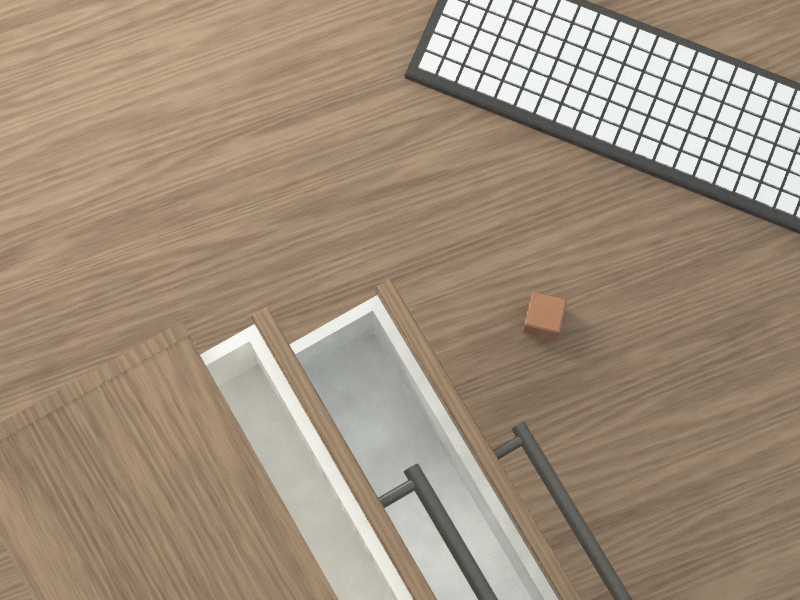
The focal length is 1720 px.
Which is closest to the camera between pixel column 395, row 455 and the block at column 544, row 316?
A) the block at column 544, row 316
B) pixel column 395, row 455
B)
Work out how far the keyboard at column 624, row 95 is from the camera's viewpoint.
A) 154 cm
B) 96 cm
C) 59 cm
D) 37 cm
A)
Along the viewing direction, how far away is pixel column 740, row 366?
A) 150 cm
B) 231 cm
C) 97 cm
A)
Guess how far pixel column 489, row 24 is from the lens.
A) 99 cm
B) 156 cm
B)
